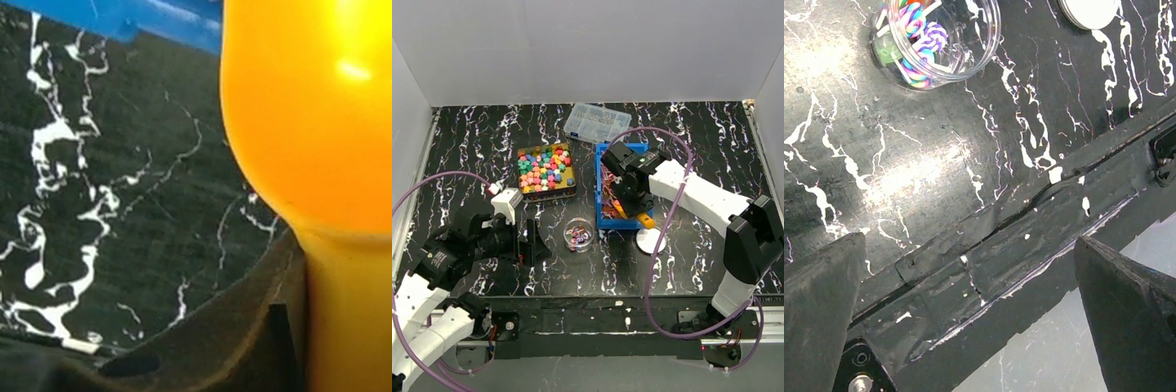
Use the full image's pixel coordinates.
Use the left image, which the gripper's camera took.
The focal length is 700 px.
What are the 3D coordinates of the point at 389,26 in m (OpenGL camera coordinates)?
(0.040, 0.036, -0.140)

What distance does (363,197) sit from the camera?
0.399ft

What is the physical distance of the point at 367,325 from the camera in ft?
0.375

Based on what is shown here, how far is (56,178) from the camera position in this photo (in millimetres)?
273

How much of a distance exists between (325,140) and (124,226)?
16.1 cm

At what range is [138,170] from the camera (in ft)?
0.876

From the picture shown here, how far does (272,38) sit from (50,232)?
173 mm

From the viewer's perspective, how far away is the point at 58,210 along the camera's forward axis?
0.283 metres

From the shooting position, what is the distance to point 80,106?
0.827ft

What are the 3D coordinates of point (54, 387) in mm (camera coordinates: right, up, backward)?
(-7, -10, -42)

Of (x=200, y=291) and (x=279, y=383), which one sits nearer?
(x=279, y=383)

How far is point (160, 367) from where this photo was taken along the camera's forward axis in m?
0.077

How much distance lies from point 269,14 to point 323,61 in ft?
0.048

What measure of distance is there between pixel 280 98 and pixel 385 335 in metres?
0.051

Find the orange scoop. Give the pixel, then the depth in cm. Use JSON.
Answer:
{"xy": [378, 58], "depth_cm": 14.0}

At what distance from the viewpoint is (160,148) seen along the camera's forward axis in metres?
0.260

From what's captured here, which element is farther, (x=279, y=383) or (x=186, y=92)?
(x=186, y=92)
